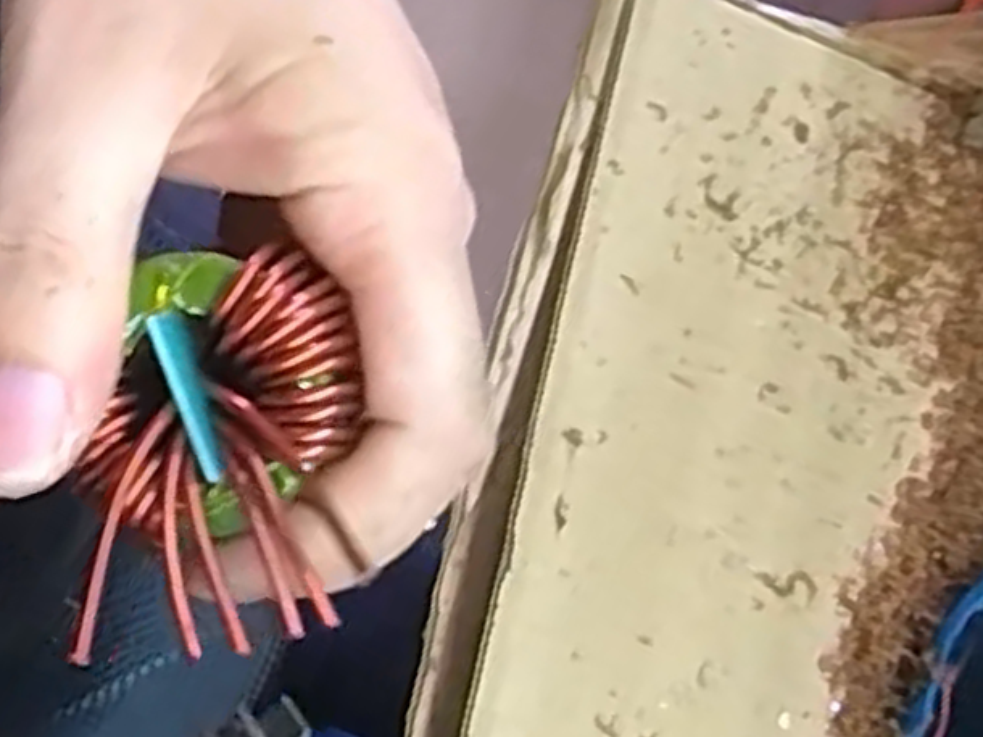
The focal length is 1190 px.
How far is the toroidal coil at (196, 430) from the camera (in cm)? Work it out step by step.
Edges: (215, 250), (196, 659)
Physical size ≈ 6.0 cm
Size in the image = sqrt((215 - 196)^2 + (659 - 250)^2) = 409 px
Distance = focal length * physical size / size in the image = 1190 * 6.0 / 409 = 17.5 cm
